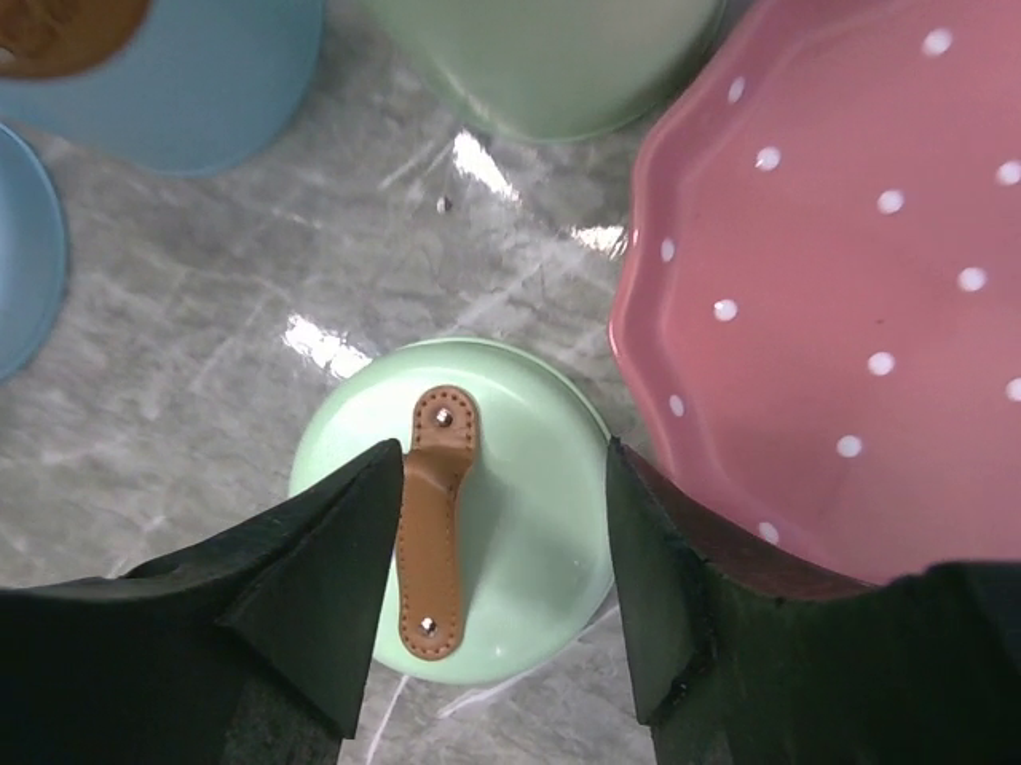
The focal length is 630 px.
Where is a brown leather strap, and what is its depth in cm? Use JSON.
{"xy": [444, 431], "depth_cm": 18.2}
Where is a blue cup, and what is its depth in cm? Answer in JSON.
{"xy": [203, 86], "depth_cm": 17.8}
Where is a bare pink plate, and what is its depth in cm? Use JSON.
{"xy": [817, 317], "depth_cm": 17.7}
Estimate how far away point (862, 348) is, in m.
0.17
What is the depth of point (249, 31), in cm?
18.0
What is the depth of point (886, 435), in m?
0.17
